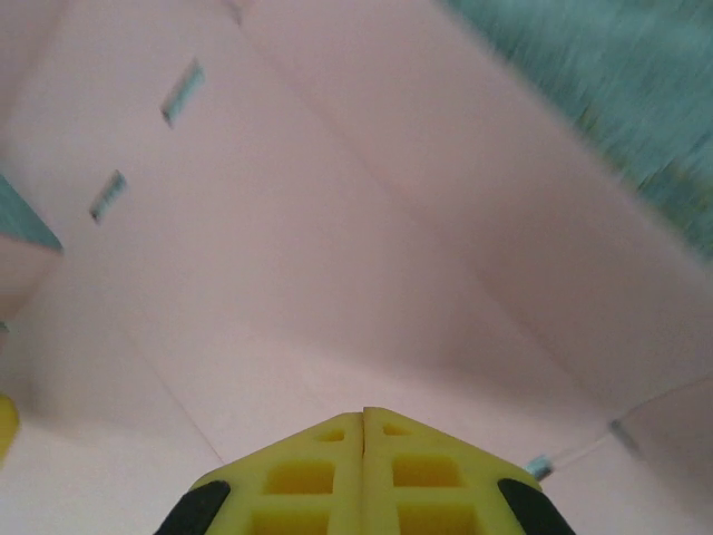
Q1. In this picture, how far from the camera is point (613, 244)?
A1. 10.1cm

Q2. What is the distance between the camera and point (158, 513)?
A2. 15.5cm

Q3. How far off is point (28, 303) from whoever took this picture?
A3. 16.5cm

Q4. How distant is point (50, 398) from point (28, 303)?
A4. 3.8cm

Q5. What is the distance between the camera and point (267, 297)?
A5. 13.1cm

Q6. How far from the camera would you say point (197, 183) is?
A6. 13.5cm

